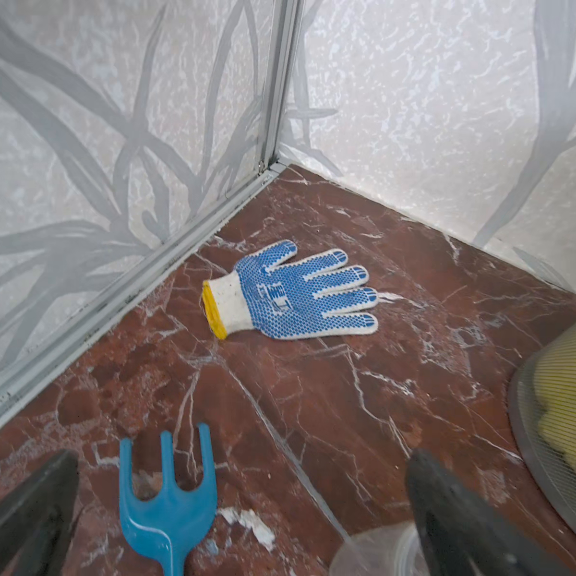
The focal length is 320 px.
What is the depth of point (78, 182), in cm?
33.6
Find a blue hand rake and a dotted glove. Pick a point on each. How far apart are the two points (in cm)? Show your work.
Blue hand rake: at (166, 524), depth ≈ 23.2 cm
Dotted glove: at (297, 301), depth ≈ 38.9 cm
Offset in the image plane ≈ 18.7 cm
Depth offset = 38.9 − 23.2 = 15.7 cm
Straight-line distance = √(offset in the image plane² + depth offset²) = √(18.7² + 15.7²) = 24.4 cm
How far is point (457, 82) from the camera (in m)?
0.426
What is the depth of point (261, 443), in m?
0.293
